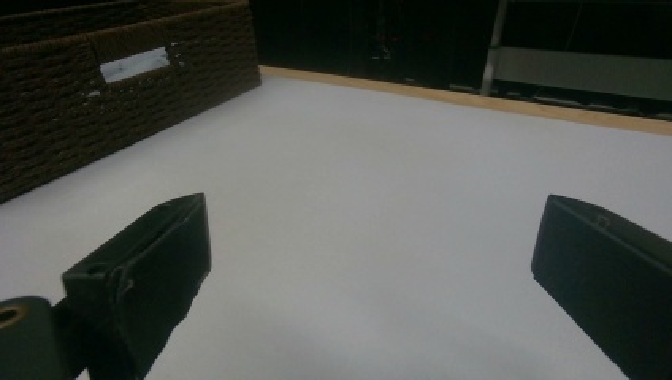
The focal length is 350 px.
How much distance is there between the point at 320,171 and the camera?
1.081 ft

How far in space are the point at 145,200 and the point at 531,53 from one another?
1.718 m

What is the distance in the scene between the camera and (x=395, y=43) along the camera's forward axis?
1.862 meters

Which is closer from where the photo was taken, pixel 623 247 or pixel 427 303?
pixel 623 247

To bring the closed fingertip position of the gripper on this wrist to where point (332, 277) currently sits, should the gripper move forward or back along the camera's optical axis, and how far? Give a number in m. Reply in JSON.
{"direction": "forward", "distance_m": 0.113}

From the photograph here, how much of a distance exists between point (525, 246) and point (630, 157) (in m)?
0.180

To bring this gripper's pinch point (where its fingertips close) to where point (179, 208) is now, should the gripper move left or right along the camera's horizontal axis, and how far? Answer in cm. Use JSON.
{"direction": "left", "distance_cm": 4.4}

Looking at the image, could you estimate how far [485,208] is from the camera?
0.273 meters

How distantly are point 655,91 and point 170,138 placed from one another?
1782 mm

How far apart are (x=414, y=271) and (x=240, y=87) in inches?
15.67

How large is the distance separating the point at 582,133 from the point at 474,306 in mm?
274

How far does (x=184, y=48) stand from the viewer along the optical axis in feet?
1.371

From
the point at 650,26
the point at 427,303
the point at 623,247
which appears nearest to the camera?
the point at 623,247

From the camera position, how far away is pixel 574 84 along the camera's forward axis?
1.503 metres

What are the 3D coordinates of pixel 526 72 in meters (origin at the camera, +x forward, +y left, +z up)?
(1.571, -0.879, 0.540)

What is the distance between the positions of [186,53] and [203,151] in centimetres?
13.9

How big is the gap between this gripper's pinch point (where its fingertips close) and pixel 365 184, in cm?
19.8

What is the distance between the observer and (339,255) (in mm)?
241

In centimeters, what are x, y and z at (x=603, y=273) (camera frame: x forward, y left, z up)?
(7.3, -5.7, -1.8)

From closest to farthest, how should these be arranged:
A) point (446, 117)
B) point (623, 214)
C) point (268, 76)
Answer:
point (623, 214) < point (446, 117) < point (268, 76)

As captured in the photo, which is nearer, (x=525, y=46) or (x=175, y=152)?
(x=175, y=152)

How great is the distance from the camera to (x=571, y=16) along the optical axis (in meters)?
1.397

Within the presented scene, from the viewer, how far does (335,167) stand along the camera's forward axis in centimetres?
33.5

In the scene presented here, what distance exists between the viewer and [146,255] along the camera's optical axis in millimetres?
63

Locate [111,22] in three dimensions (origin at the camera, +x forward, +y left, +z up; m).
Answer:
(0.556, 0.364, 0.272)

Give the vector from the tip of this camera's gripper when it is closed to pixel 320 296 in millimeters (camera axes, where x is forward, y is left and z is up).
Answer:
(101, 18, -60)
